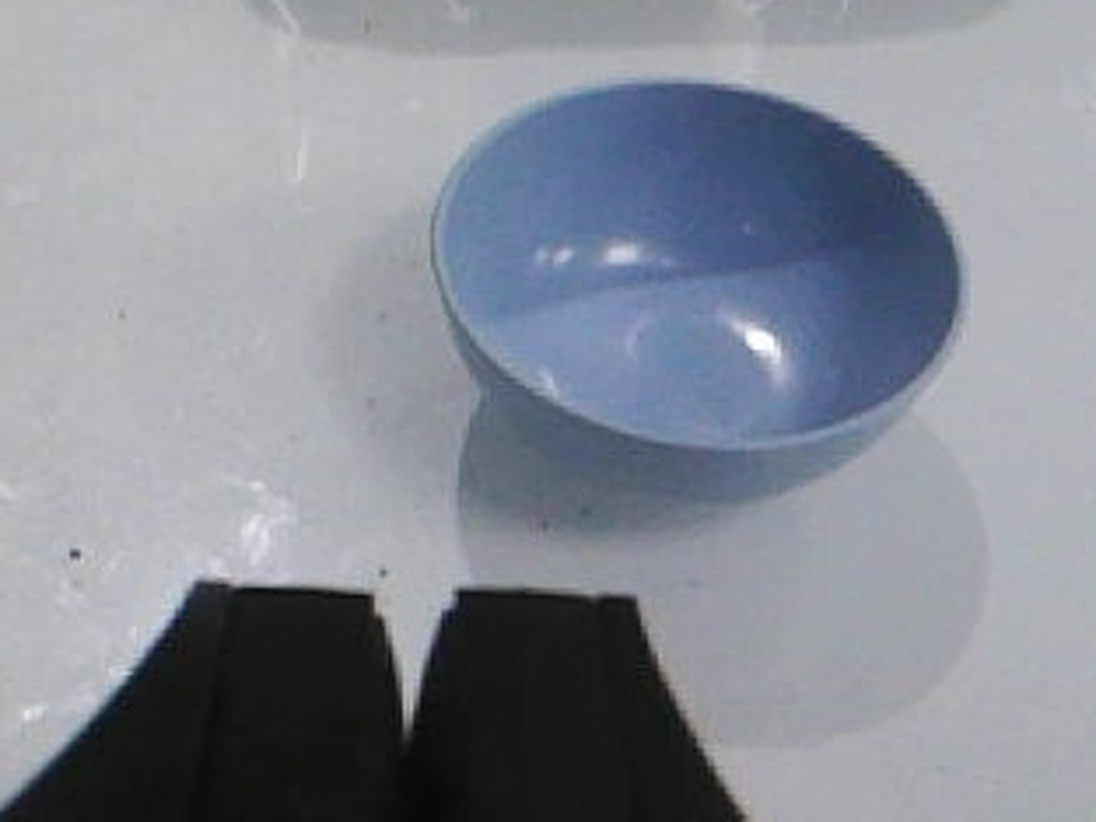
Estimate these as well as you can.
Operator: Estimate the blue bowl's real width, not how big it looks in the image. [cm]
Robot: 13.1
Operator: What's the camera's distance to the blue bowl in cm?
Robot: 49.6
